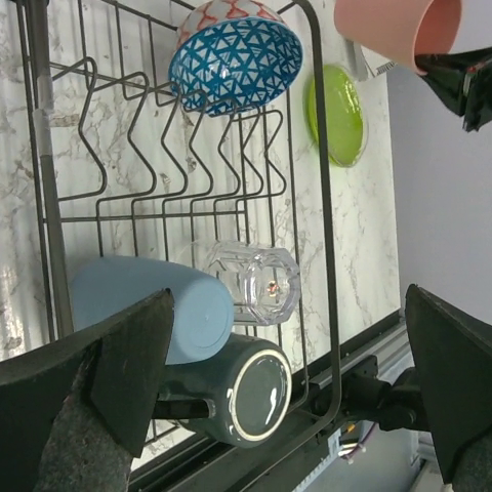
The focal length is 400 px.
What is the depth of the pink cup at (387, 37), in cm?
45.8
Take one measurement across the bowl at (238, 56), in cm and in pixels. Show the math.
Actual size ~ 11.0 cm
Edge pixels: (173, 57), (301, 57)
Size in the image = 301 - 173 = 128 px
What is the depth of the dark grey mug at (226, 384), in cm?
29.4
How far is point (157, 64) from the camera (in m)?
0.372
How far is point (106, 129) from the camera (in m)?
0.333
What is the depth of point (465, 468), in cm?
9.7
